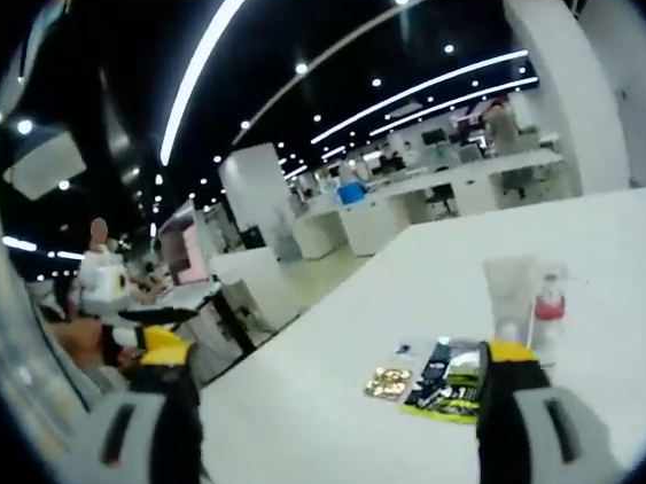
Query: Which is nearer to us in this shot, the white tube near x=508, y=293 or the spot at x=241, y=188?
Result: white tube near x=508, y=293
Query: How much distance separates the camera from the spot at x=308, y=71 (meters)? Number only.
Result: 2.497
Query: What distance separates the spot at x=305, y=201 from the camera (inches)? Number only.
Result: 154.3
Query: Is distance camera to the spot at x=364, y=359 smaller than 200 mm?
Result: no
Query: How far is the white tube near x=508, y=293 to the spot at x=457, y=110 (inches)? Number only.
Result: 236.7
